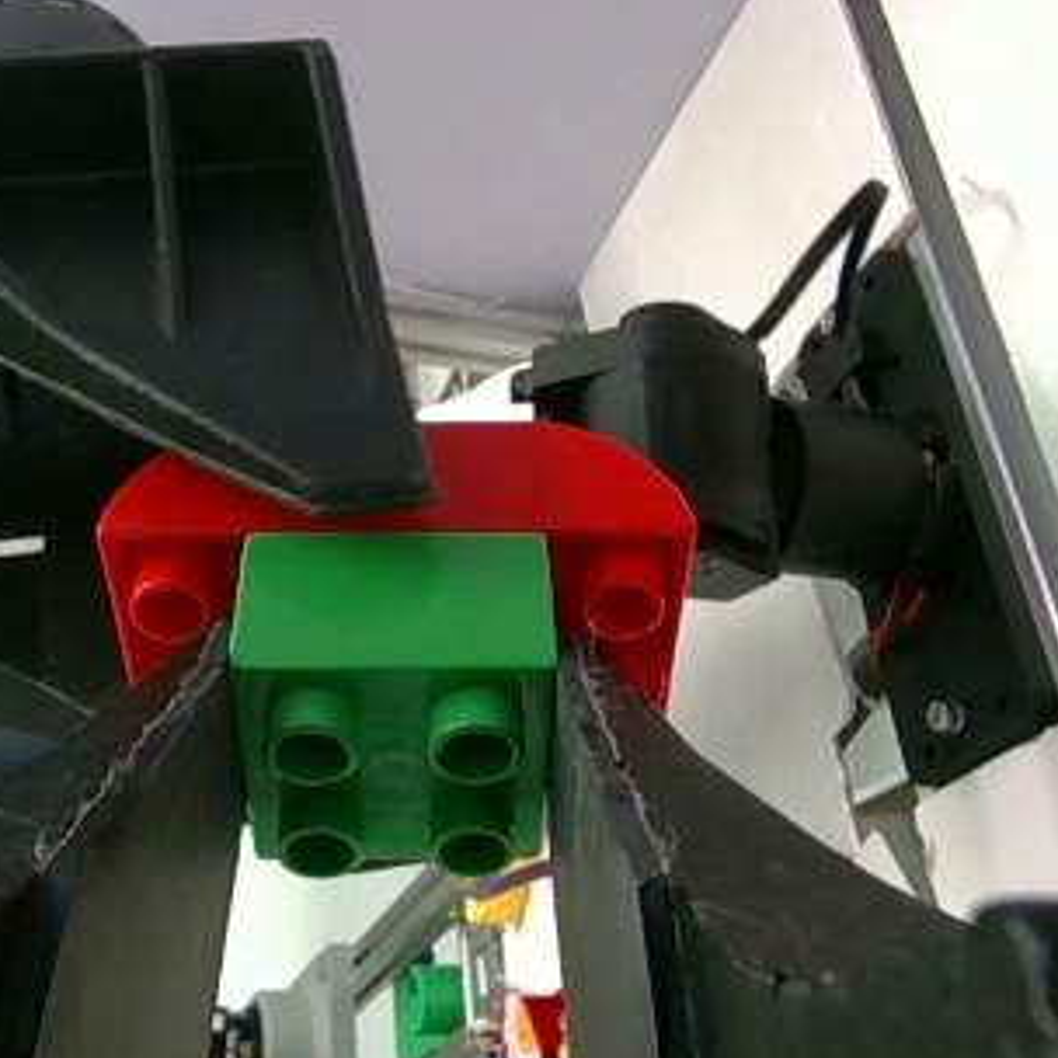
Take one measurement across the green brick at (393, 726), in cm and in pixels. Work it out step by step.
Actual size ≈ 3.5 cm
Opposite edges: (393, 537), (393, 861)
Size in pixels = 861 − 537 = 324 px
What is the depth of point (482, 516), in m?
0.144
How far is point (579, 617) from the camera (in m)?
0.147
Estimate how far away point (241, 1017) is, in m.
1.097
